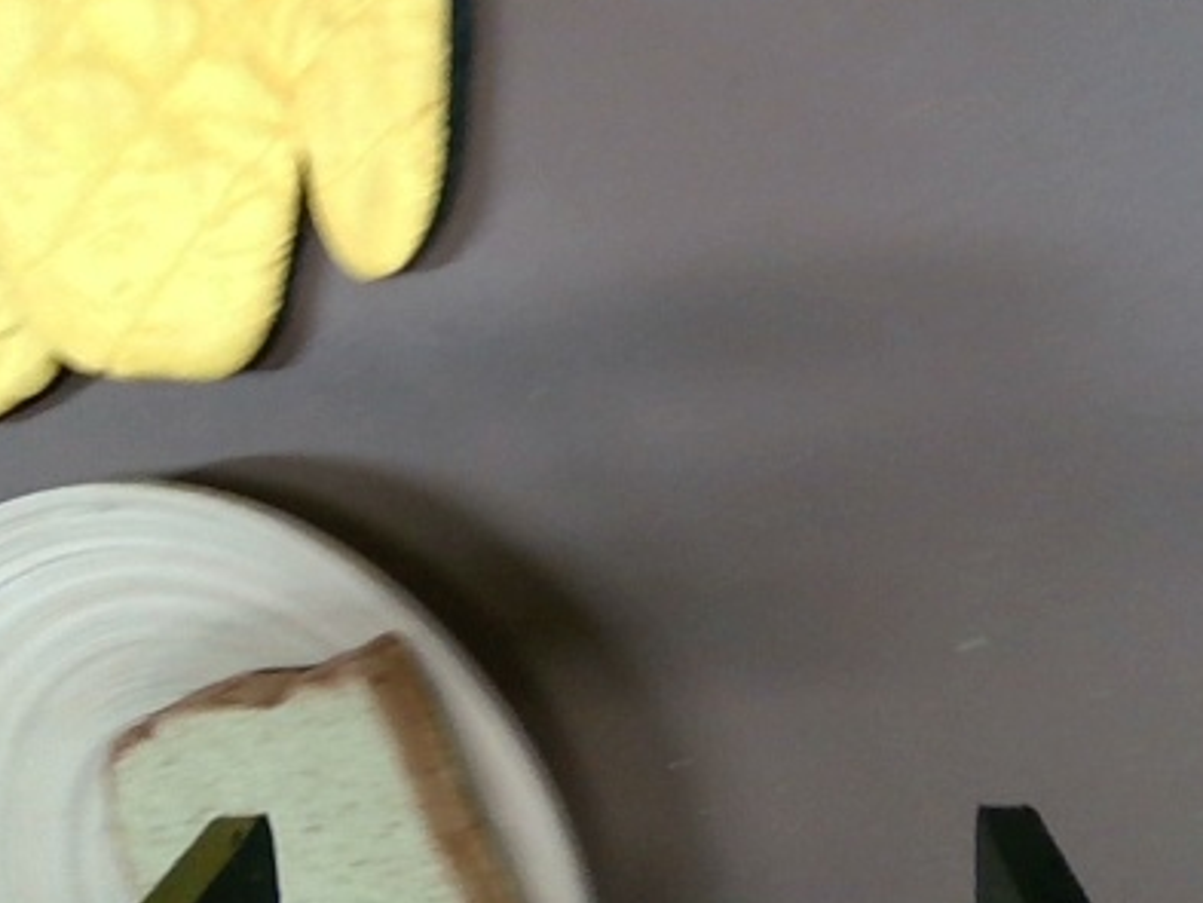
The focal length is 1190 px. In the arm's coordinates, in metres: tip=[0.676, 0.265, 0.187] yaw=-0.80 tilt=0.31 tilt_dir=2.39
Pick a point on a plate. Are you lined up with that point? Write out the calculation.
Plate: pixel (68, 610)
Where the gripper would land: (860, 524)
Gap right in the image ≈ -0.260 m
Gap up in the image ≈ -0.038 m
Image right, in the arm's axes = (cos(yaw), sin(yaw)) = (cos(-0.80), sin(-0.80)) = (0.697, -0.717)
Image up, in the arm's axes = (-sin(yaw), cos(yaw)) = (0.717, 0.697)
Move = gap right × image right + gap up × image up = -0.260 × (0.697, -0.717) + (-0.038) × (0.717, 0.697) = (-0.208, 0.160) m
New position = tip + move = (0.676, 0.265) + (-0.208, 0.160) = (0.468, 0.425) m
Length of the move = √((-0.208)² + 0.160²) = 0.262 m
Lined up (within 0.02 m)? 0.262 ≥ 0.02, so no
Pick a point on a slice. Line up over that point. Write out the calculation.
Slice: pixel (402, 901)
Where the gripper would land: (860, 524)
Gap right in the image ≈ -0.135 m
Gap up in the image ≈ -0.119 m
Image right, in the arm's axes = (cos(yaw), sin(yaw)) = (cos(-0.80), sin(-0.80)) = (0.697, -0.717)
Image up, in the arm's axes = (-sin(yaw), cos(yaw)) = (0.717, 0.697)
Move = gap right × image right + gap up × image up = -0.135 × (0.697, -0.717) + (-0.119) × (0.717, 0.697) = (-0.179, 0.014) m
New position = tip + move = (0.676, 0.265) + (-0.179, 0.014) = (0.497, 0.279) m
Length of the move = √((-0.179)² + 0.014²) = 0.180 m
Already lined up (within 0.02 m)? 0.180 ≥ 0.02, so no
